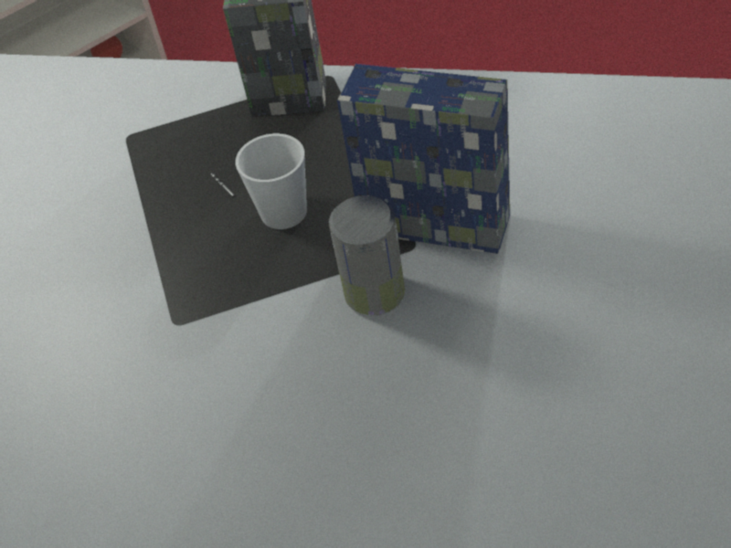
| width (the box at 431,152) | 17.0 cm. |
| the cup at 277,194 → the box at 431,152 length | 19.5 cm. |
| the cup grip opening | 6.7 cm. |
